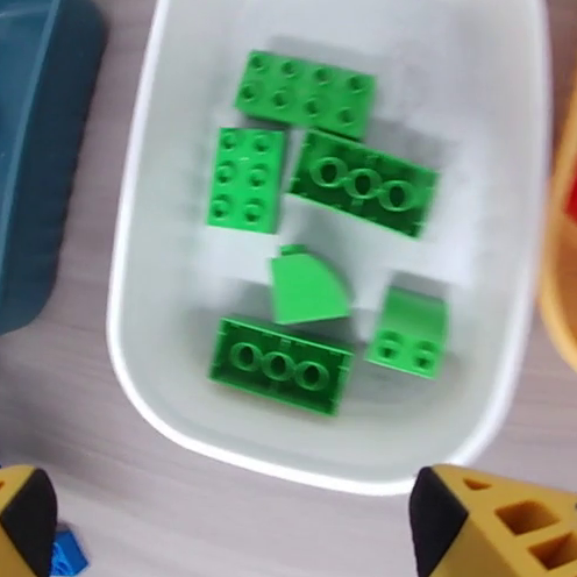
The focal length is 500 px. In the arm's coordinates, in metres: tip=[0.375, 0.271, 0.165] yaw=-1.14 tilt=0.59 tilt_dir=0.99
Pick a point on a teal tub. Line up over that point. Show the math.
Teal tub: pixel (70, 130)
Going straight down, the gripper lands at: (344, 371)
Error right in the image ≈ -0.146 m
Error up in the image ≈ 0.122 m
Image right, in the arm's axes = (cos(yaw), sin(yaw)) = (cos(-1.14), sin(-1.14)) = (0.418, -0.909)
Image up, in the arm's axes = (-sin(yaw), cos(yaw)) = (0.909, 0.418)
Move = error right * image right + error up * image up = -0.146 * (0.418, -0.909) + 0.122 * (0.909, 0.418) = (0.050, 0.184) m
Goal = tip + move = (0.375, 0.271) + (0.050, 0.184) = (0.425, 0.455) m
Distance to move = sqrt(0.050^2 + 0.184^2) = 0.191 m
Lined up already (within 0.02 m)? 0.191 >= 0.02, so no
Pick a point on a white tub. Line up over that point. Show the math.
White tub: pixel (151, 280)
Going straight down, the gripper lands at: (344, 371)
Error right in the image ≈ -0.081 m
Error up in the image ≈ 0.041 m
Image right, in the arm's axes = (cos(yaw), sin(yaw)) = (cos(-1.14), sin(-1.14)) = (0.418, -0.909)
Image up, in the arm's axes = (-sin(yaw), cos(yaw)) = (0.909, 0.418)
Move = error right * image right + error up * image up = -0.081 * (0.418, -0.909) + 0.041 * (0.909, 0.418) = (0.003, 0.091) m
Goal = tip + move = (0.375, 0.271) + (0.003, 0.091) = (0.378, 0.362) m
Distance to move = sqrt(0.003^2 + 0.091^2) = 0.091 m
Lined up already (within 0.02 m)? 0.091 >= 0.02, so no
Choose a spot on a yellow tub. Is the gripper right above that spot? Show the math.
Yellow tub: pixel (570, 280)
Going straight down, the gripper lands at: (344, 371)
Error right in the image ≈ 0.112 m
Error up in the image ≈ 0.039 m
Image right, in the arm's axes = (cos(yaw), sin(yaw)) = (cos(-1.14), sin(-1.14)) = (0.418, -0.909)
Image up, in the arm's axes = (-sin(yaw), cos(yaw)) = (0.909, 0.418)
Move = error right * image right + error up * image up = 0.112 * (0.418, -0.909) + 0.039 * (0.909, 0.418) = (0.082, -0.086) m
Goal = tip + move = (0.375, 0.271) + (0.082, -0.086) = (0.457, 0.185) m
Distance to move = sqrt(0.082^2 + (-0.086)^2) = 0.119 m
Lined up (within 0.02 m)? 0.119 >= 0.02, so no
